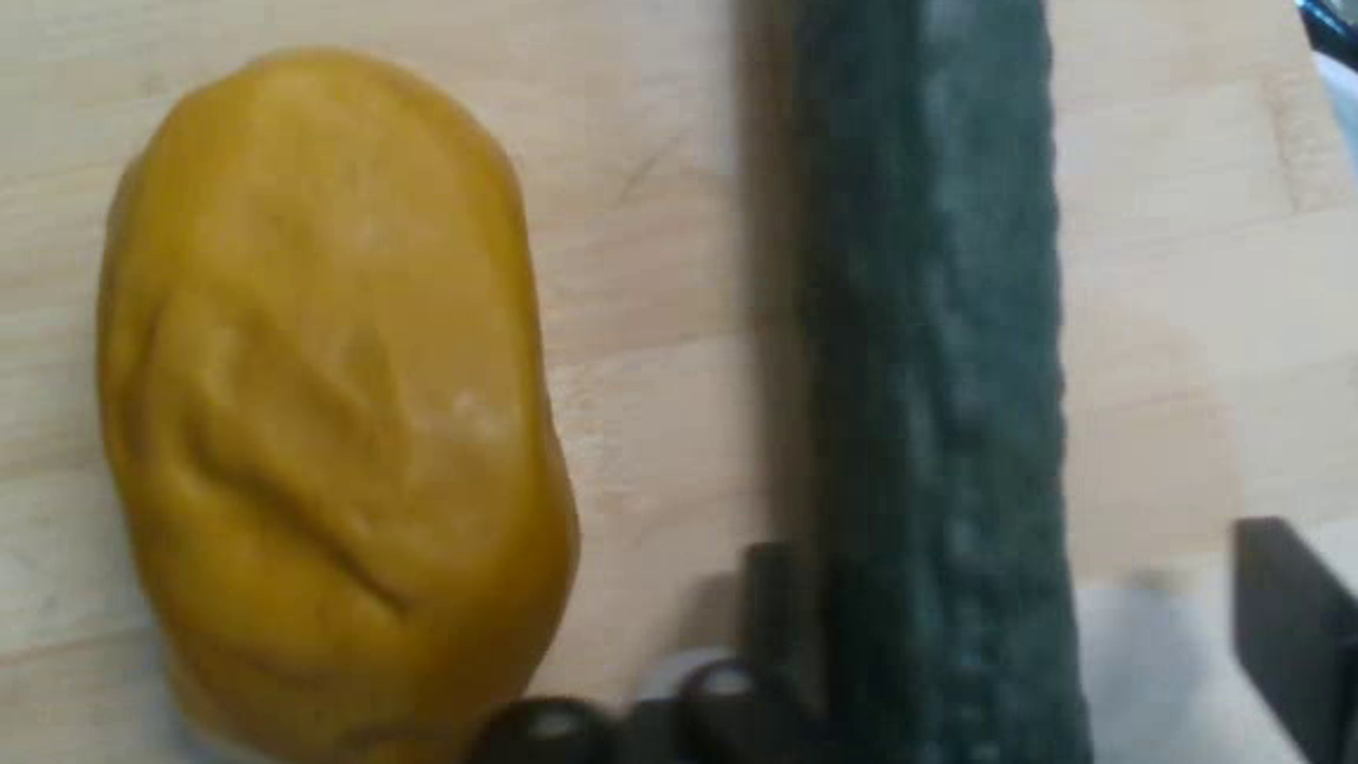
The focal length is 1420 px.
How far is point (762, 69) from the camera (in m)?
0.22
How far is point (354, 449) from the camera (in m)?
0.15
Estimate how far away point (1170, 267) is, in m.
0.22
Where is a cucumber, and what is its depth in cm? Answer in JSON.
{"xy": [925, 114], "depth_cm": 18.2}
